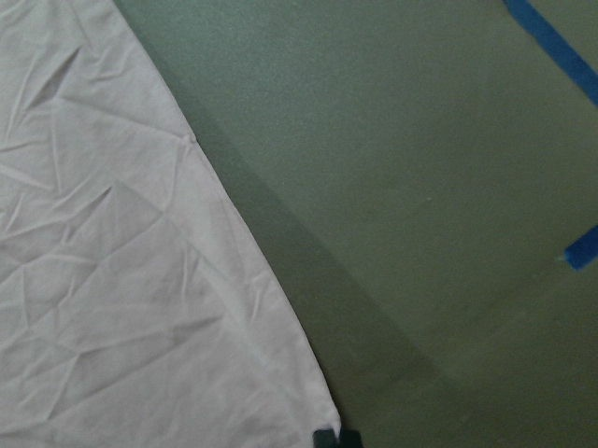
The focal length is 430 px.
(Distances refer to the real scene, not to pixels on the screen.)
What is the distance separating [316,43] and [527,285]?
0.478 feet

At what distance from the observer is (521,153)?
0.191 m

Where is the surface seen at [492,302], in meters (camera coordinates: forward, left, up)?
(0.184, -0.082, -0.034)

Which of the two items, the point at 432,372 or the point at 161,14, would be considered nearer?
the point at 432,372

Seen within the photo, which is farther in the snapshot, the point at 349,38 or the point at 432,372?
the point at 349,38

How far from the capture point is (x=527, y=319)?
7.13 inches

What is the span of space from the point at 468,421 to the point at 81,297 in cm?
17.9

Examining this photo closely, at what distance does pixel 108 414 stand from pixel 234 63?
0.173 meters

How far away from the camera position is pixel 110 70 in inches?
8.50

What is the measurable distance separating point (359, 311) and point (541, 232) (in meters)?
0.085

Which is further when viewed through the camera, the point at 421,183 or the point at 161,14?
the point at 161,14

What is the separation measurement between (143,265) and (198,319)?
1.43 inches

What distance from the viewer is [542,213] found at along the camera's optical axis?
18.7 cm

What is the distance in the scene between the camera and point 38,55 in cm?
22.1

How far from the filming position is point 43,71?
219mm

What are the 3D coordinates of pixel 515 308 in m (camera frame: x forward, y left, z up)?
(0.182, -0.091, -0.036)

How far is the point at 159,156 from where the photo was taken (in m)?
0.207

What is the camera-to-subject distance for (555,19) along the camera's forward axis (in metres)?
0.198

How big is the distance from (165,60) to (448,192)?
150mm

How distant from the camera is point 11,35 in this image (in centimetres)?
22.4

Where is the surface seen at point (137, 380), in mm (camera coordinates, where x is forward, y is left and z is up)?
(193, 72, -70)
